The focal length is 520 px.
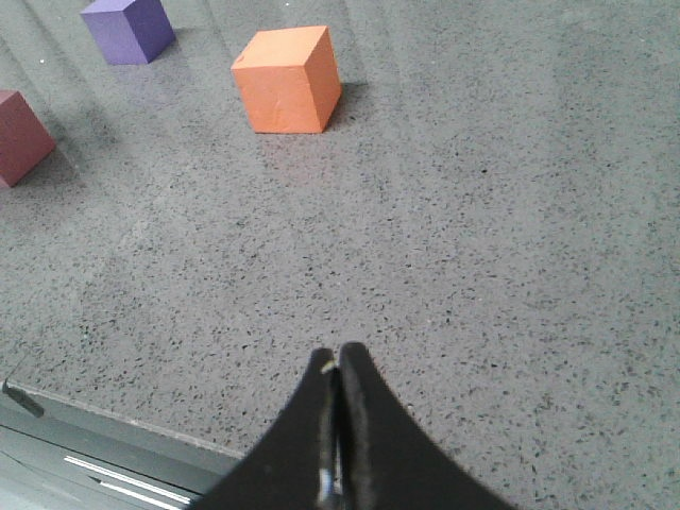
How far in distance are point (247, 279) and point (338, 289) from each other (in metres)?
0.06

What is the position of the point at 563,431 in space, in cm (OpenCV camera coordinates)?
(9.7, 8.1, 22.5)

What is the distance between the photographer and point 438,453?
0.07 m

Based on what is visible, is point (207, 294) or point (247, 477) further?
point (207, 294)

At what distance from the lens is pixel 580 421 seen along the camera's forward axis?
227 millimetres

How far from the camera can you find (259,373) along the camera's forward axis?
276 millimetres

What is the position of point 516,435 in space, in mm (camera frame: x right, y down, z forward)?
(78, 83, 228)

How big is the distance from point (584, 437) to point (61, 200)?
404 millimetres

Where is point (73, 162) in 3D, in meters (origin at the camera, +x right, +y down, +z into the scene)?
(-0.231, -0.071, 0.464)

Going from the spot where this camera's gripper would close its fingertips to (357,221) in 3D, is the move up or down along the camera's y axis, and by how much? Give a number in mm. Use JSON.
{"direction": "up", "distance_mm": 46}

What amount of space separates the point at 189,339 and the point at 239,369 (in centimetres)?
4.0

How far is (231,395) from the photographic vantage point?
0.886 ft

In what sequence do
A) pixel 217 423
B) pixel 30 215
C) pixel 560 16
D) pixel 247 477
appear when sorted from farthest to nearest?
pixel 560 16, pixel 30 215, pixel 217 423, pixel 247 477

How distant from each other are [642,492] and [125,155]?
0.43 meters

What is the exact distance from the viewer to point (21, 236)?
1.326ft

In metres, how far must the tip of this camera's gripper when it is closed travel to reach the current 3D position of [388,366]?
0.15

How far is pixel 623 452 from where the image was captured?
21.5cm

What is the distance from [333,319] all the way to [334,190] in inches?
4.32

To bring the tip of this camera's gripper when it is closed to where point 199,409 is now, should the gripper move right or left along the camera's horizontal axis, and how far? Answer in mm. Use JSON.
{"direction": "left", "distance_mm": 73}

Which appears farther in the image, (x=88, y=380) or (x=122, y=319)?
(x=122, y=319)

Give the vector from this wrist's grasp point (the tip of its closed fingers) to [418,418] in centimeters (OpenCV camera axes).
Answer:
(3.5, 4.9, 12.6)

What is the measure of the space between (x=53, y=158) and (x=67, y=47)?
0.867 ft

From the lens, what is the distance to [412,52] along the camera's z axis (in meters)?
0.48

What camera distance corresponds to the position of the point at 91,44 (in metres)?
0.65

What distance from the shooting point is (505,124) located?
378 mm

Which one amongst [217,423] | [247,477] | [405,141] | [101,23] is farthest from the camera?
[101,23]

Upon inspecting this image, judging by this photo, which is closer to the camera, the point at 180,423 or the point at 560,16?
the point at 180,423
